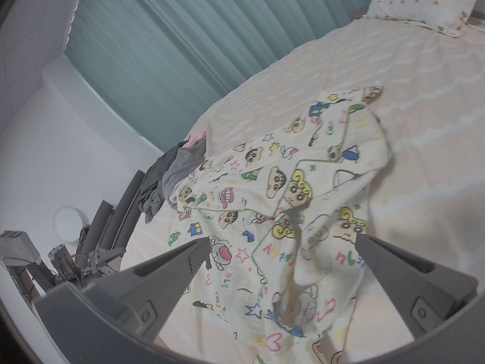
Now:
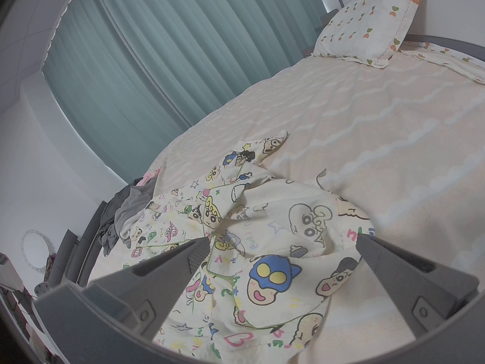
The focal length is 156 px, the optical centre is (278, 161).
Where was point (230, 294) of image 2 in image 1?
hidden
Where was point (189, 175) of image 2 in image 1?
[253, 131]
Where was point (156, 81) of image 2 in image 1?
[192, 46]
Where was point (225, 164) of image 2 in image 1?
[312, 115]
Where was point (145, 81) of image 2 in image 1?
[180, 47]
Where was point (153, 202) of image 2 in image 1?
[208, 161]
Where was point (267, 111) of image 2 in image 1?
[339, 66]
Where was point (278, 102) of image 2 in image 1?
[349, 58]
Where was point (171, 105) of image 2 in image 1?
[209, 71]
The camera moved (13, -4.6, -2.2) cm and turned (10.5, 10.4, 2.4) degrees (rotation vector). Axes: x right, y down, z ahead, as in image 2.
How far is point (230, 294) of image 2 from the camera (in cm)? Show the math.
Same point in image 1: hidden, so can't triangulate
Depth ≈ 13.4 cm
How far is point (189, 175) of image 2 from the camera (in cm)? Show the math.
Same point in image 1: (253, 131)
Lens distortion: too large to triangulate
Depth ≈ 46.2 cm
